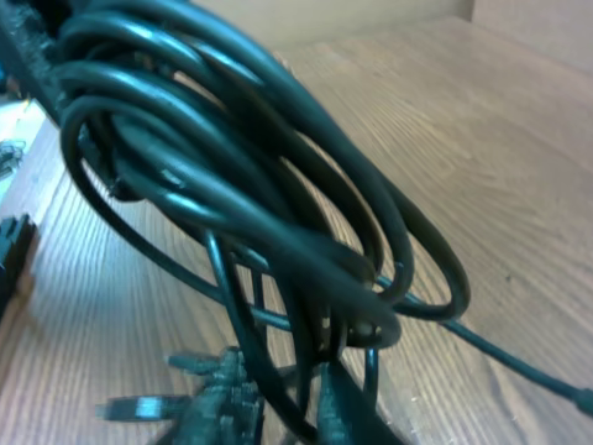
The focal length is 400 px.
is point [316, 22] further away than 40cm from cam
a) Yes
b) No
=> a) Yes
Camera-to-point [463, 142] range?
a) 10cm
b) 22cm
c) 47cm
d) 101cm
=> c) 47cm
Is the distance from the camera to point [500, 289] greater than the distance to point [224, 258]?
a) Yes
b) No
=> a) Yes
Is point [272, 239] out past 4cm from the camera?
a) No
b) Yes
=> b) Yes
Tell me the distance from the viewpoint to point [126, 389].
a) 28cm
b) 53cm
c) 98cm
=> a) 28cm
